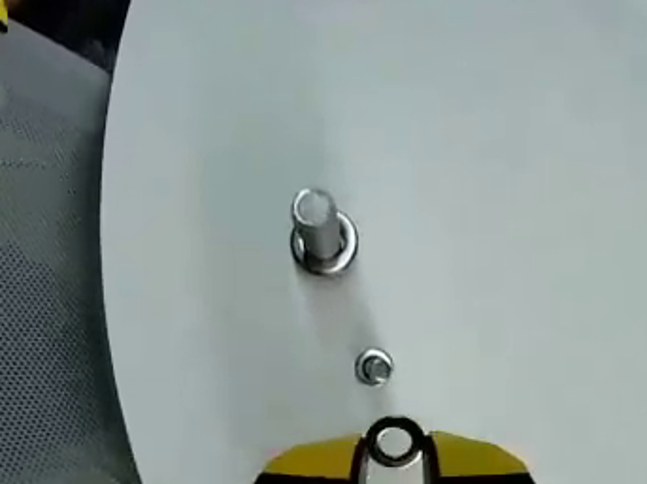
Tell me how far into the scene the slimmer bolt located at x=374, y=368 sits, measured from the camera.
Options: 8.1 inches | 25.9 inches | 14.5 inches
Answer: 8.1 inches
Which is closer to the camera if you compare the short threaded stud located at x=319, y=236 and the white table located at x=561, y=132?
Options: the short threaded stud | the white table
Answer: the short threaded stud
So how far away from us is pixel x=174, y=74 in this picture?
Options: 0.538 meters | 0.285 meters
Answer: 0.285 meters
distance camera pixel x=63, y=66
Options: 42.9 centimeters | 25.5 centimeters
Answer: 25.5 centimeters
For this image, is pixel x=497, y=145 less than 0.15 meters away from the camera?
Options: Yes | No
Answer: No
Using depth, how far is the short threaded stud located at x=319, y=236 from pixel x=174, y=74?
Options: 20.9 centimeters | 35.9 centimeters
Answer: 20.9 centimeters
